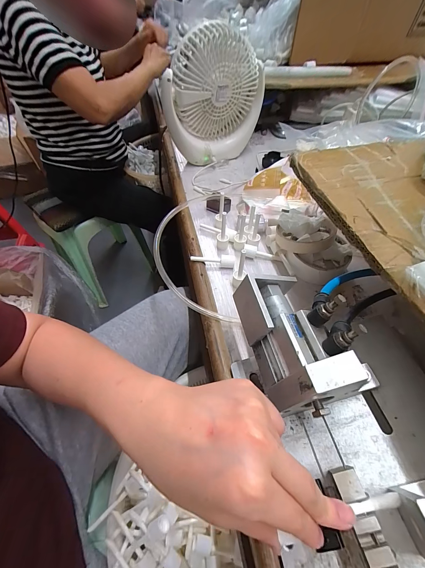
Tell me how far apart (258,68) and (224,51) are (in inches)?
2.78

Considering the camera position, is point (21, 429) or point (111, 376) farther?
point (21, 429)

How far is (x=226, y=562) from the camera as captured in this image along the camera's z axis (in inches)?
13.31

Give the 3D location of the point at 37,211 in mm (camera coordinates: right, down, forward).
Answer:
(-593, -247, 850)

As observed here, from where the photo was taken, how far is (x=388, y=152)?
309 millimetres

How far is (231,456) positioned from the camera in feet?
0.411

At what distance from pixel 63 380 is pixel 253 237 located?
0.300 meters

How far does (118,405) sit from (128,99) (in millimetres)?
677

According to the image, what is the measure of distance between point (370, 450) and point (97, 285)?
1079 mm

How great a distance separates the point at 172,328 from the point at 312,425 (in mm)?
239

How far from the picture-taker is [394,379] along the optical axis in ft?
0.716

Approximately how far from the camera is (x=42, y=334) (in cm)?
25.9

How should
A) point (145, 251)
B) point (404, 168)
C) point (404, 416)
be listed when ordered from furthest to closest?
point (145, 251), point (404, 168), point (404, 416)

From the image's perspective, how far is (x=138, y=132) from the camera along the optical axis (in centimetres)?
98.8

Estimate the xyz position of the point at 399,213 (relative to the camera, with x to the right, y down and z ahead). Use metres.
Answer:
(0.177, -0.067, 0.237)

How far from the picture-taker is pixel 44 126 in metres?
0.665

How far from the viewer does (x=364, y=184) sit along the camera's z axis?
0.890ft

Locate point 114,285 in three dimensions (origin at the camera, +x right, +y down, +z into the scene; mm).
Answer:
(-556, 10, 1415)

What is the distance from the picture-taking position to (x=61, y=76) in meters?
0.516

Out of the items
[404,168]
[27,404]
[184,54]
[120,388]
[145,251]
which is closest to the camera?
[120,388]

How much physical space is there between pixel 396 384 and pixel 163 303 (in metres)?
0.316

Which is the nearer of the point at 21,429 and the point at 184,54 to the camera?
the point at 21,429

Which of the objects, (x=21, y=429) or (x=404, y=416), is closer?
(x=404, y=416)
